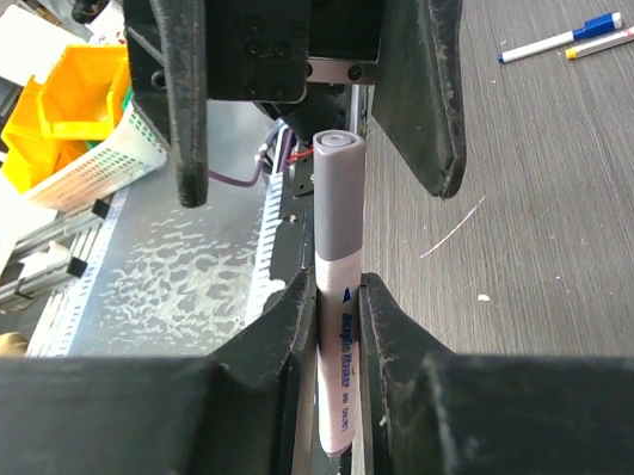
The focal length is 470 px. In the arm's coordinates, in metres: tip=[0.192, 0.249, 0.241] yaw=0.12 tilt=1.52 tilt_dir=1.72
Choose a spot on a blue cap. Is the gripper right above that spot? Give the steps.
Blue cap: pixel (610, 22)
Where the gripper would land: (509, 431)
Gap right in the image ≈ 0.165 m
Gap up in the image ≈ 0.330 m
Image right, in the arm's axes = (cos(yaw), sin(yaw)) = (cos(0.12), sin(0.12)) = (0.993, 0.120)
Image up, in the arm's axes = (-sin(yaw), cos(yaw)) = (-0.120, 0.993)
Move = gap right * image right + gap up * image up = 0.165 * (0.993, 0.120) + 0.330 * (-0.120, 0.993) = (0.124, 0.347) m
New position = tip + move = (0.192, 0.249) + (0.124, 0.347) = (0.316, 0.596) m
Length of the move = sqrt(0.124^2 + 0.347^2) = 0.368 m
Lined up (within 0.02 m)? 0.368 >= 0.02, so no
